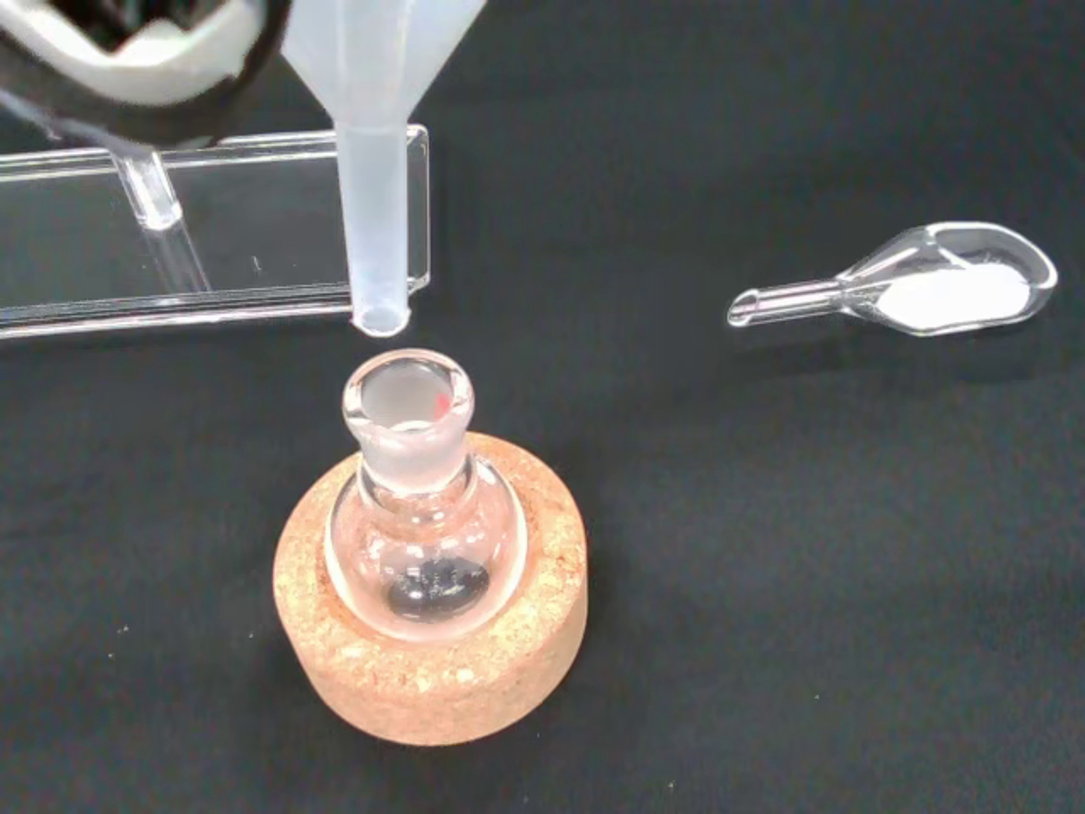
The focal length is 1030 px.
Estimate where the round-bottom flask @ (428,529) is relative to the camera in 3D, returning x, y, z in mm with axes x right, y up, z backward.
(-27, -28, -235)
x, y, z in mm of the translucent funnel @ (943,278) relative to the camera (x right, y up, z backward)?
(130, 43, -343)
